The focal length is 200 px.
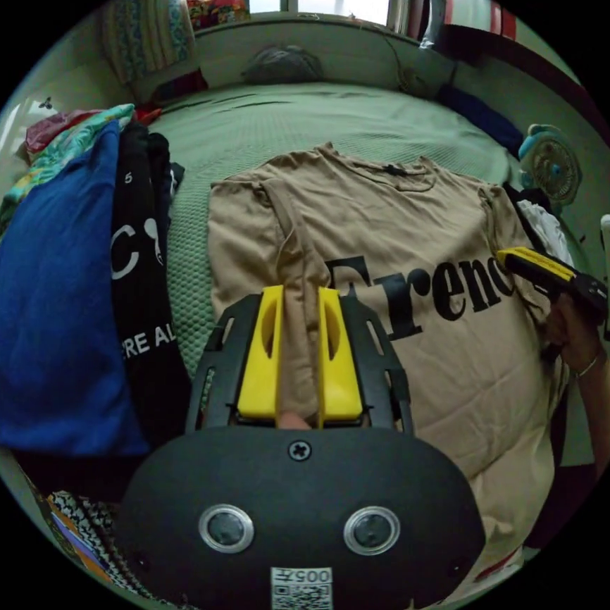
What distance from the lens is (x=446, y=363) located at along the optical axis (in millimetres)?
145

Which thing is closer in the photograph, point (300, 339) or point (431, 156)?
point (300, 339)

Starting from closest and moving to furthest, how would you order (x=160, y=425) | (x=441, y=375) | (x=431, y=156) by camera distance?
1. (x=160, y=425)
2. (x=441, y=375)
3. (x=431, y=156)

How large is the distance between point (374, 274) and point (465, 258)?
128mm

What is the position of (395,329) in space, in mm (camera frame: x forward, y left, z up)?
(156, -76, -20)

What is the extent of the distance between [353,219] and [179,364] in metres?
0.20

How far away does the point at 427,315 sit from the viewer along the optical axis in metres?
0.16

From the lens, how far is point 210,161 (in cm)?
23.0

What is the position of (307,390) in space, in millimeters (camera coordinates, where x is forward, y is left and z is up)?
(139, -2, -64)

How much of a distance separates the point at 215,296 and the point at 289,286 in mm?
61

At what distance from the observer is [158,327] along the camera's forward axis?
10.3 centimetres

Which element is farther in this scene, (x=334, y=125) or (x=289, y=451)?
(x=334, y=125)

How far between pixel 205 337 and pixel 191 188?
7.80 inches

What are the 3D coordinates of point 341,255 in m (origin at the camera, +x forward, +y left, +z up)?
(0.174, -0.033, 0.045)

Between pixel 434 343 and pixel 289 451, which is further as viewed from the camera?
pixel 434 343

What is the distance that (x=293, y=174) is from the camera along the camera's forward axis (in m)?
0.21

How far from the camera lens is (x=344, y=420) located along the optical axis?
0.207ft

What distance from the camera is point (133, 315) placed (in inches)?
3.71

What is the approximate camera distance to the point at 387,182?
0.708 ft

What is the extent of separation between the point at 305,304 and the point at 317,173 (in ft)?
0.56

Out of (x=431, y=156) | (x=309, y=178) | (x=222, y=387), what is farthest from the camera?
(x=431, y=156)

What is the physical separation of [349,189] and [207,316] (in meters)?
0.20

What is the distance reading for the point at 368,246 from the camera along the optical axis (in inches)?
7.03
